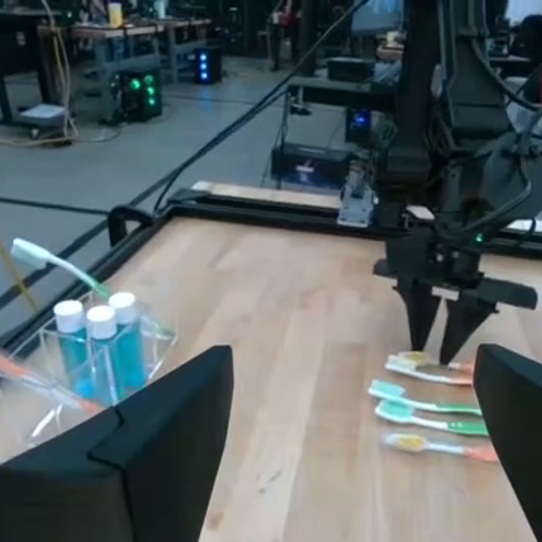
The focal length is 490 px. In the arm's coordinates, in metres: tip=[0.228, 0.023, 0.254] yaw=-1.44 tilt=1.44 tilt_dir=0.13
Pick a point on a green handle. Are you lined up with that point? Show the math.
Green handle: pixel (464, 428)
Going straight down, the gripper lands: below the image
Gap right in the image ≈ 0.145 m
Gap up in the image ≈ 0.240 m
Image right, in the arm's axes = (cos(yaw), sin(yaw)) = (cos(-1.44), sin(-1.44)) = (0.130, -0.991)
Image up, in the arm's axes = (-sin(yaw), cos(yaw)) = (0.991, 0.130)
Move = gap right × image right + gap up × image up = 0.145 × (0.130, -0.991) + 0.240 × (0.991, 0.130) = (0.257, -0.112) m
New position = tip + move = (0.228, 0.023) + (0.257, -0.112) = (0.485, -0.089) m
Distance to move = √(0.257² + (-0.112)²) = 0.280 m
Lined up (within 0.02 m)? 0.280 ≥ 0.02, so no
